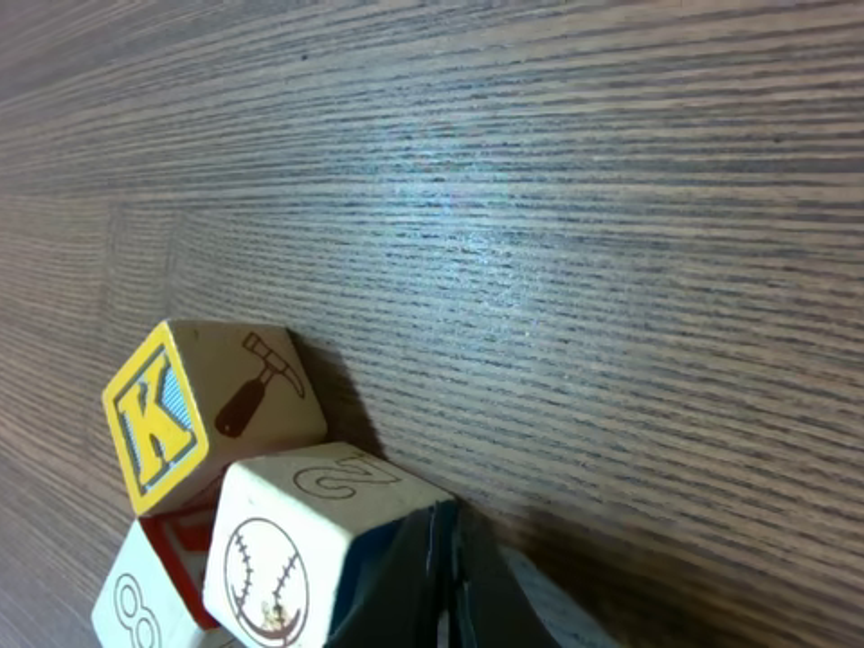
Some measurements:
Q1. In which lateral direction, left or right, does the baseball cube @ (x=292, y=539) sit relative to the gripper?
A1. left

